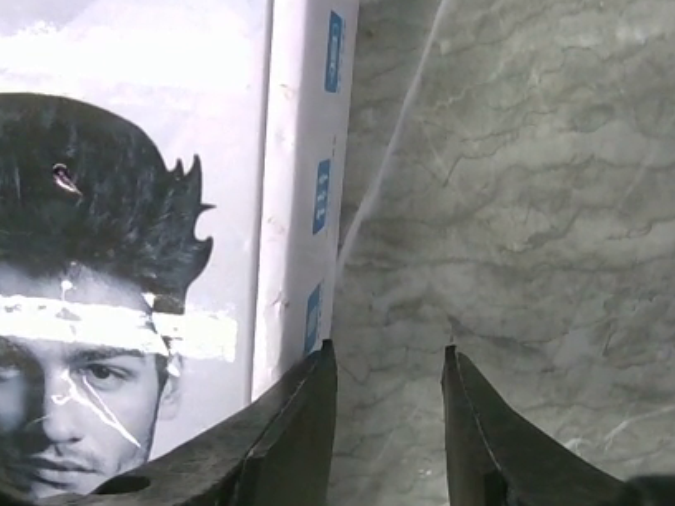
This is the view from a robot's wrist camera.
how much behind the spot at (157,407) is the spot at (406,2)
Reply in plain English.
Seen from the camera, the spot at (406,2) lies further off than the spot at (157,407) by about 31 millimeters.
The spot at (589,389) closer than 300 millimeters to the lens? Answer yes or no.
yes
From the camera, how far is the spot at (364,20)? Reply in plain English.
The spot at (364,20) lies at roughly 168 millimeters from the camera.
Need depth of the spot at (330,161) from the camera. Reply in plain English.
The z-distance from the camera to the spot at (330,161) is 153 millimeters.
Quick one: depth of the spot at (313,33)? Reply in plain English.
The spot at (313,33) has a depth from the camera of 122 millimeters.
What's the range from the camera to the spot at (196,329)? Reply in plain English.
Relative to the camera, the spot at (196,329) sits at a depth of 130 millimeters.
